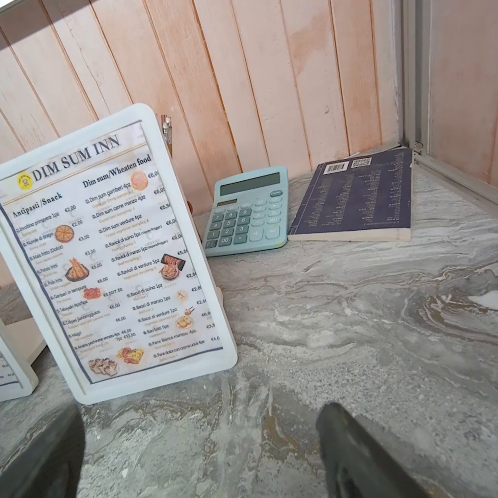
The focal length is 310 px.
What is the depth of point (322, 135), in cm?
53.3
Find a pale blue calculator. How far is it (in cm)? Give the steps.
Location: (246, 226)
Edge pixels: (210, 216), (288, 206)
Apparent size = √((288 − 210)² + (216 − 206)²) = 79 px
Actual size ≈ 11.8 cm
Distance from the camera = focal length × actual size ÷ apparent size = 310 × 11.8 ÷ 79 = 46.3 cm
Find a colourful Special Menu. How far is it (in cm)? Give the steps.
Location: (105, 249)
Edge pixels: (64, 154), (145, 369)
Apparent size = √((145 − 64)² + (369 − 154)²) = 230 px
Actual size ≈ 19.7 cm
Distance from the camera = focal length × actual size ÷ apparent size = 310 × 19.7 ÷ 230 = 26.6 cm
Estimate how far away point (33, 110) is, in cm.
52.2
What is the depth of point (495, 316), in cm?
23.8
